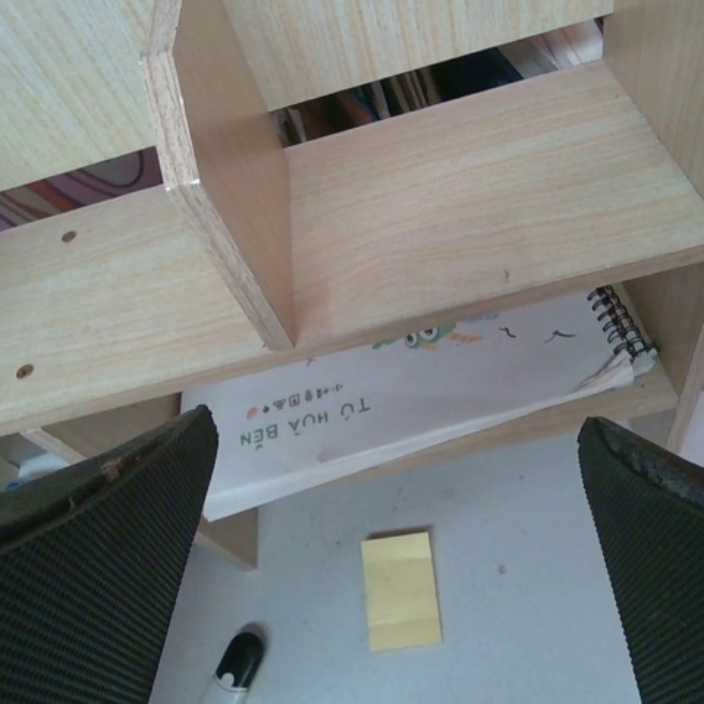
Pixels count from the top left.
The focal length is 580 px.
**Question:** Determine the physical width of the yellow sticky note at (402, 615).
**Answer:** ~2.0 inches.

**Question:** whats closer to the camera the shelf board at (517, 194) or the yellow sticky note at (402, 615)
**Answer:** The shelf board.

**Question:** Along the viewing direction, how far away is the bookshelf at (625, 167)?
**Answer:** ~10.4 inches.

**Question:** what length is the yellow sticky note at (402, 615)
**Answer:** ~3.0 inches.

